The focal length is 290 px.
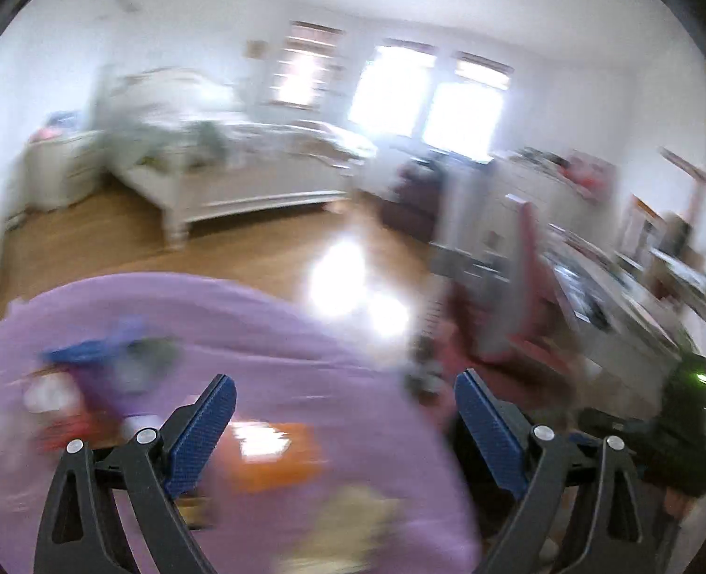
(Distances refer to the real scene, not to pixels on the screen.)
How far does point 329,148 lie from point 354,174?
59.1 centimetres

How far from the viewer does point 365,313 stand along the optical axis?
1.470m

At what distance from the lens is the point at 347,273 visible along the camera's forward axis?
1.771 meters

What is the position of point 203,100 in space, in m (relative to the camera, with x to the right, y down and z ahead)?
(-1.787, -2.281, 2.609)

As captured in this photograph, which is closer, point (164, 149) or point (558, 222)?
point (164, 149)

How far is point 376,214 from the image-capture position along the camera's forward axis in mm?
3168

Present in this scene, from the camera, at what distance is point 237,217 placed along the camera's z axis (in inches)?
79.20

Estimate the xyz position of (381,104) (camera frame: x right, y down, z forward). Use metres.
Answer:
(0.383, -2.382, 3.213)

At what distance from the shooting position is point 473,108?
270.8cm

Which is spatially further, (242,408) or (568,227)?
(568,227)

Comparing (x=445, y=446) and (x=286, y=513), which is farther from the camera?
(x=445, y=446)

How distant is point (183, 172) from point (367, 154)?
190.4 cm

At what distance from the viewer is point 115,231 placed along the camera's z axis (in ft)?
4.519

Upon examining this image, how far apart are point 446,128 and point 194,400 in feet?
11.826

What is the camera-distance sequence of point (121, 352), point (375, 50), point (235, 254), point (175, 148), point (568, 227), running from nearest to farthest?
point (121, 352), point (175, 148), point (235, 254), point (568, 227), point (375, 50)

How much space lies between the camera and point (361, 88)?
325.7cm

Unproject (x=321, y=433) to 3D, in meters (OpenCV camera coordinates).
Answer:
(-0.028, 0.131, 0.234)

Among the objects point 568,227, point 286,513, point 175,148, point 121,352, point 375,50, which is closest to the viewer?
point 286,513

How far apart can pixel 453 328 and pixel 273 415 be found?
554mm

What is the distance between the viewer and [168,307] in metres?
0.291

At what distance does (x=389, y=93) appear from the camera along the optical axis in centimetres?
312.9

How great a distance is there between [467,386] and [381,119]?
3.875 metres

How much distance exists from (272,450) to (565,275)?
0.808m
